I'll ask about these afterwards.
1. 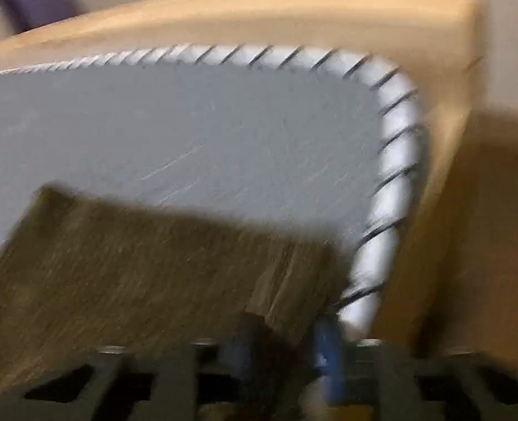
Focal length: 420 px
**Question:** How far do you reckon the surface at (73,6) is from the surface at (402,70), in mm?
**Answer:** 1117mm

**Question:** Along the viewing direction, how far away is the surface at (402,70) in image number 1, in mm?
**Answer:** 288mm

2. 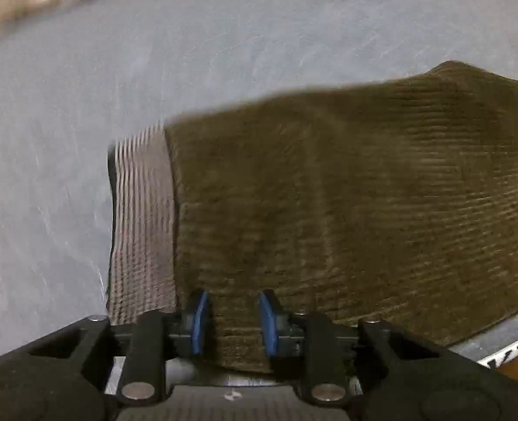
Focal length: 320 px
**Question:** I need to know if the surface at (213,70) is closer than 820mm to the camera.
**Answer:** Yes

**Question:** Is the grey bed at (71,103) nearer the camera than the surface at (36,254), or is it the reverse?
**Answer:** The surface at (36,254)

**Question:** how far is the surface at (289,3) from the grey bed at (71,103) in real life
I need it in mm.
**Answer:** 428mm

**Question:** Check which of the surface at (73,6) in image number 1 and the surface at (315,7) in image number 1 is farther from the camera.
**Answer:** The surface at (73,6) in image number 1

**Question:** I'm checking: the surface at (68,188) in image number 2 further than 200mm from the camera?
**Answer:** Yes

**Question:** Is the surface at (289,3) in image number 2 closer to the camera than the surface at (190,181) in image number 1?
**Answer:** No

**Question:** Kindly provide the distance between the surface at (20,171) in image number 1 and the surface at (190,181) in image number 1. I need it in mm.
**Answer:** 228mm

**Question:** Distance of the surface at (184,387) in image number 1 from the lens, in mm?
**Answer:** 73mm

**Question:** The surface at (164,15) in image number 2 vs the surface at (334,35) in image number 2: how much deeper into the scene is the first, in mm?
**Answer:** 90mm

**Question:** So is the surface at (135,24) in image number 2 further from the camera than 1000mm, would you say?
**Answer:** No

